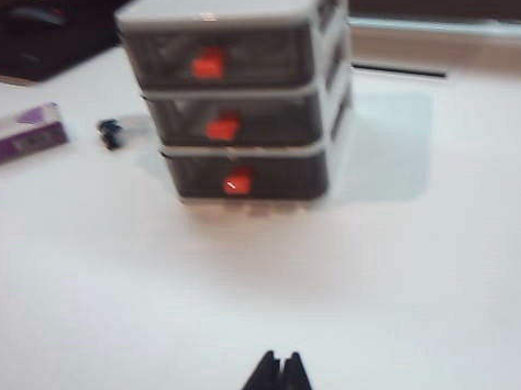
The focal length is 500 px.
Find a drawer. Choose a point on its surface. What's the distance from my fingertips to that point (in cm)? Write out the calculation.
Where the fingertips would meet: pixel (283, 372), depth ≈ 9.6 cm
Drawer: pixel (237, 81), depth ≈ 33.8 cm
Ahead = object depth − fingertip depth = 33.8 − 9.6 = 24.2 cm
Right of the fingertips ≈ -5.4 cm
Down from the fingertips ≈ -10.2 cm
Total distance = √(ahead² + right² + down²) = √(24.2² + (-5.4)² + (-10.2)²) = 26.8 cm
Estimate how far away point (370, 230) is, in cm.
36.4
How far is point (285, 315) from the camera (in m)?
0.307
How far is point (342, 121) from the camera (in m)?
0.438
